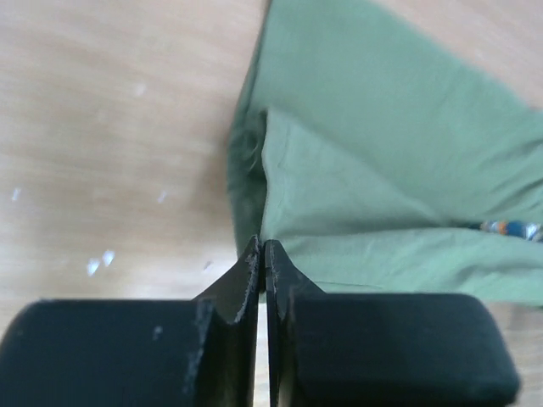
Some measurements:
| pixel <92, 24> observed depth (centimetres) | 20 |
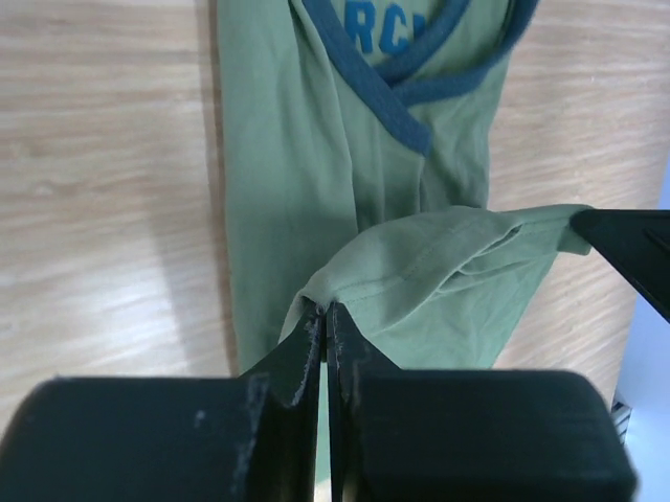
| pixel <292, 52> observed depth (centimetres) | 19 |
